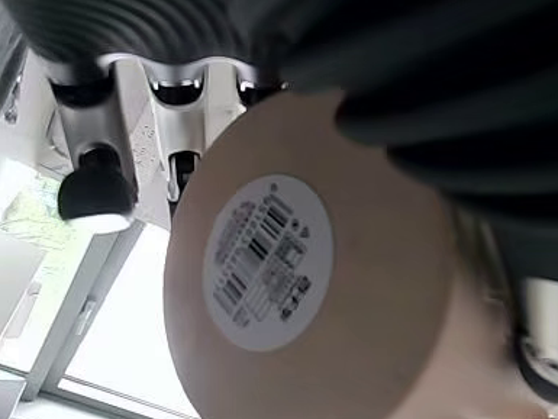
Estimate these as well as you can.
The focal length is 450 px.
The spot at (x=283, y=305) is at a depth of 9.3cm.
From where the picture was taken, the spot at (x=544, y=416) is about 10.1cm away.
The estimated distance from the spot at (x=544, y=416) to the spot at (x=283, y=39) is 9.8cm.
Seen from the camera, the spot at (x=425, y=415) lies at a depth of 8.0cm.
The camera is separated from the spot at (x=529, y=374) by 9.1cm.
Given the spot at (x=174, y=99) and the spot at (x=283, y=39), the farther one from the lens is the spot at (x=174, y=99).
